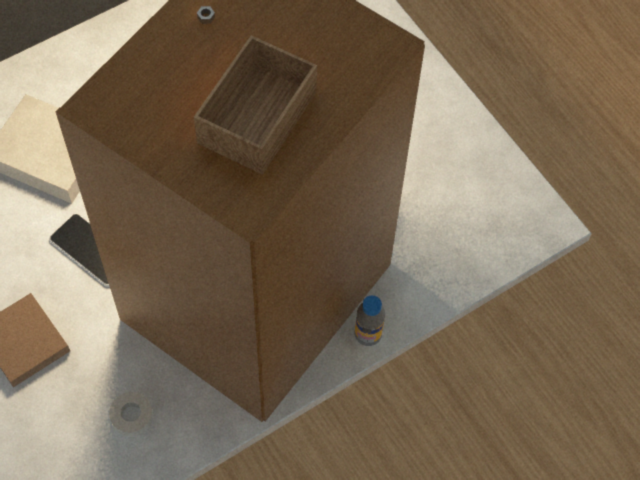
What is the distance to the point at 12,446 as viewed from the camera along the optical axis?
6.315ft

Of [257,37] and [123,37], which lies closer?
[257,37]

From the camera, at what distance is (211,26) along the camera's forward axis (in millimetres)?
1541

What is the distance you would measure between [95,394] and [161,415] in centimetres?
11.3

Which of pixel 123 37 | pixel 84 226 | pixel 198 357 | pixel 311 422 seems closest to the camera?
pixel 198 357

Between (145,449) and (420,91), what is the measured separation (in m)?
0.822

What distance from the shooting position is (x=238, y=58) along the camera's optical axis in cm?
145.1

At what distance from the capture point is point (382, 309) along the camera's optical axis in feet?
6.375

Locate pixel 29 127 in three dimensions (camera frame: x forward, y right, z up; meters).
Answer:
(2.143, -0.507, 0.197)

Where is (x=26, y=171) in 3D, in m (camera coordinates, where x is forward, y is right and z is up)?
(2.102, -0.503, 0.117)

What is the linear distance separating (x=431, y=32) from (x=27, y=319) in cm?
152.6

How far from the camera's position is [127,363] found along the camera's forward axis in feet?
6.538

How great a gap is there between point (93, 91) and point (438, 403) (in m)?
1.409

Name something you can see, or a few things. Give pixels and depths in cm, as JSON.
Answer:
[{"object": "bottle", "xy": [369, 321], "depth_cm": 193.6}, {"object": "box", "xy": [27, 340], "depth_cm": 198.1}]

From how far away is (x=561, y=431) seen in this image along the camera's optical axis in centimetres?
265.6

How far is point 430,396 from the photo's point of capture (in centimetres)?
268.7

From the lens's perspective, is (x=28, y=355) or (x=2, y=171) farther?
(x=2, y=171)

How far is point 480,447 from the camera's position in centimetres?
263.6
